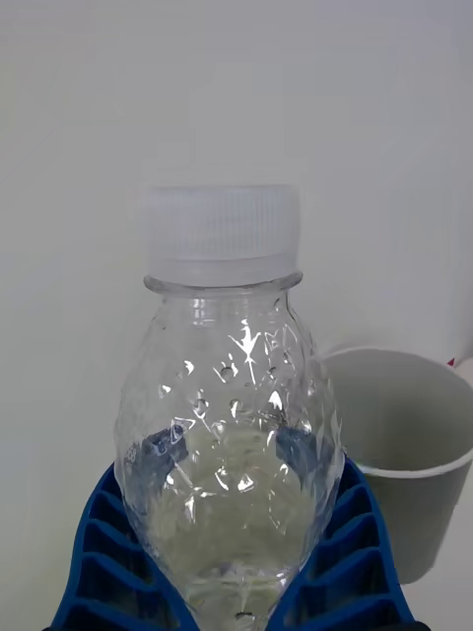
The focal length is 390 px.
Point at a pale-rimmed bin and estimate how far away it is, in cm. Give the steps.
Pixel: (405, 434)
Edge pixels: (393, 351), (438, 551)
Size in pixels = √((438 - 393)² + (551 - 351)²) = 205 px
Real size ≈ 24.8 cm
Depth = focal length · real size / size in pixels = 390 · 24.8 / 205 = 47.2 cm
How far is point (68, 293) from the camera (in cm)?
29.6
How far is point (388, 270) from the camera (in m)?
0.533
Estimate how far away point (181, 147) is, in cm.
32.7
